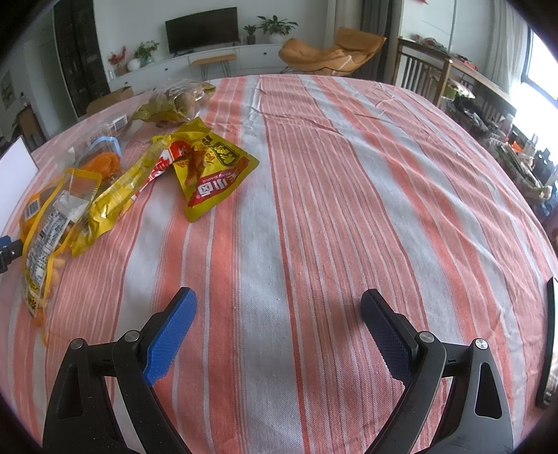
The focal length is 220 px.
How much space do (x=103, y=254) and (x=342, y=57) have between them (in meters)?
1.748

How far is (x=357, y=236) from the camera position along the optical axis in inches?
5.64

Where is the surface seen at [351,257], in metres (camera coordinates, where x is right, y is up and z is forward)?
(0.046, -0.019, 0.133)

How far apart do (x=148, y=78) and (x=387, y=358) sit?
3.085 meters

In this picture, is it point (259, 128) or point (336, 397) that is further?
point (259, 128)

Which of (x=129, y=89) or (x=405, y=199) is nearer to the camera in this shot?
(x=405, y=199)

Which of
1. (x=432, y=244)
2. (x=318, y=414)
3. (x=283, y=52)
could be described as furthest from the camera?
(x=283, y=52)

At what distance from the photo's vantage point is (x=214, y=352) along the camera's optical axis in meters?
0.098

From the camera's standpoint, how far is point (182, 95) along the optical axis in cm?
20.8

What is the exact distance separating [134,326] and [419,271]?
186 mm

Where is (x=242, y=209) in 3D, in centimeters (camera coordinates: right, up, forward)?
(-2.6, 1.3, 15.8)

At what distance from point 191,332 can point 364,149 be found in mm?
224

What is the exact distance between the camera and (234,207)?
0.523 ft

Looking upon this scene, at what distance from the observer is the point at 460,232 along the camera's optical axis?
0.473ft

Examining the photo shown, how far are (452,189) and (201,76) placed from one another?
273.2 centimetres

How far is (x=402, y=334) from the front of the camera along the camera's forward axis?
68 millimetres

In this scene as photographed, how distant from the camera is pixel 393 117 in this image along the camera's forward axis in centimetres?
27.9

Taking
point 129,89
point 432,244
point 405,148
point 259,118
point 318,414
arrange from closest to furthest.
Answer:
point 318,414 → point 432,244 → point 405,148 → point 259,118 → point 129,89

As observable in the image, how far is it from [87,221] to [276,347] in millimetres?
169

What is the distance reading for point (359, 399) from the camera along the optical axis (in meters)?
0.081

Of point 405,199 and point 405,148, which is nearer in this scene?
point 405,199

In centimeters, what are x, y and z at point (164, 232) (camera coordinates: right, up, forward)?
(-8.3, -0.4, 14.5)

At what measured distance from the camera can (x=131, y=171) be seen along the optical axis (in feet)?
0.519
